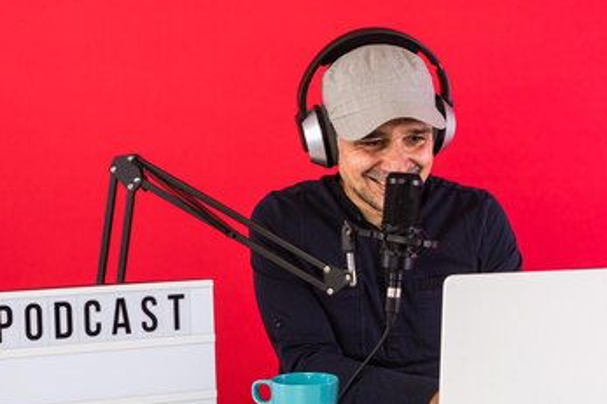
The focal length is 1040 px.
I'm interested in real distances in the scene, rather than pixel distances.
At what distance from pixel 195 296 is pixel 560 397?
1.60ft

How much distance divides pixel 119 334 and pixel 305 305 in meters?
0.59

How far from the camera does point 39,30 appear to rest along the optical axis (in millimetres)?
2916

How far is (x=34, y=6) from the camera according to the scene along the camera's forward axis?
2.91 meters

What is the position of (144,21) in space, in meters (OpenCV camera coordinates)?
(-0.44, -0.50, 2.92)

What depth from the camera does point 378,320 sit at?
1997 mm

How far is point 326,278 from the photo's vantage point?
1.37 m

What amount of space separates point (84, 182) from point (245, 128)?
0.47m

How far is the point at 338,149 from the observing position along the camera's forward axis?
2016mm

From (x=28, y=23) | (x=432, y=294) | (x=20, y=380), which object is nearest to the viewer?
(x=20, y=380)

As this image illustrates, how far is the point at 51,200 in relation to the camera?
9.63 ft

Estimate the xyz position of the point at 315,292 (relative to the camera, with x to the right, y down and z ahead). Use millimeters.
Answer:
(23, 169, 1929)

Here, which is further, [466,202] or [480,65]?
[480,65]

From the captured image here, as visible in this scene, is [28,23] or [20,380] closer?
[20,380]

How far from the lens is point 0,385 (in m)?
1.30

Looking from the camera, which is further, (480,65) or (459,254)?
(480,65)

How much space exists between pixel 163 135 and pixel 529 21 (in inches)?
42.2

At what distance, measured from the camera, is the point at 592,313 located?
123cm

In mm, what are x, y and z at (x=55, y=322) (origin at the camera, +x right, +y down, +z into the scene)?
(-314, 153, 1324)

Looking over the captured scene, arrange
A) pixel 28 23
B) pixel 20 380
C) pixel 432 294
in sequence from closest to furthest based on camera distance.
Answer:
pixel 20 380 → pixel 432 294 → pixel 28 23

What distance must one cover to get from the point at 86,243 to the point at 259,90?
65 centimetres

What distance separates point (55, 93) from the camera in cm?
292

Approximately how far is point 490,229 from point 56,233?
1343 millimetres
